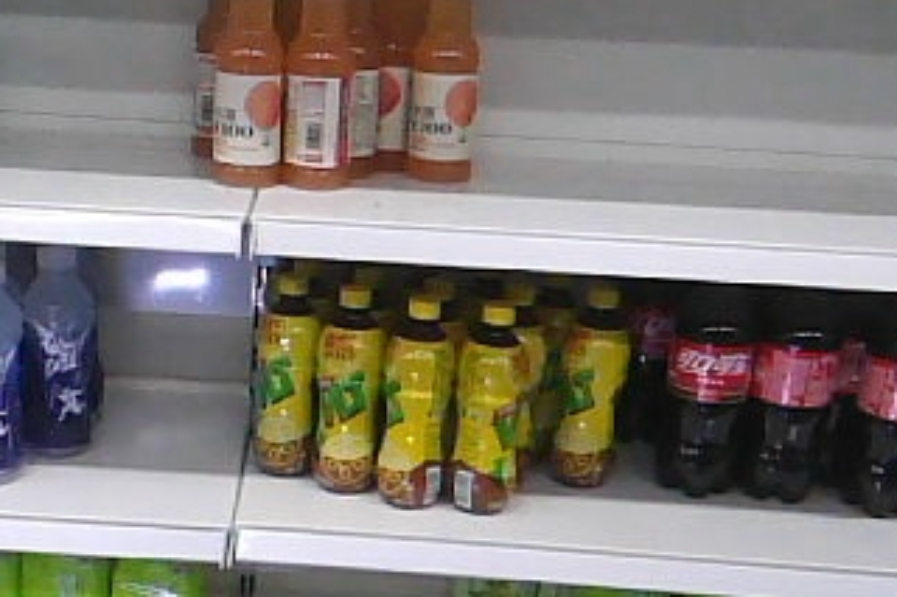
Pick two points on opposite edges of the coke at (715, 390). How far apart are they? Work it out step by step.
Physical size ~ 7.4 cm
Endpoints: (669, 383), (747, 395)
Apparent size = sqrt((747 - 669)**2 + (395 - 383)**2) = 79 px
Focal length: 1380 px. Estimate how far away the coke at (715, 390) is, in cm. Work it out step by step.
Depth = focal length * physical size / apparent size = 1380 * 7.4 / 79 = 129.3 cm
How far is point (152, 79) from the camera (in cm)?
149.2
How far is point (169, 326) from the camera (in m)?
1.598
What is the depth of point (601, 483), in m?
1.403
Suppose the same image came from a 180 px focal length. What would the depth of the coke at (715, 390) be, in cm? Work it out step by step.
Depth = focal length * physical size / apparent size = 180 * 7.4 / 79 = 16.9 cm
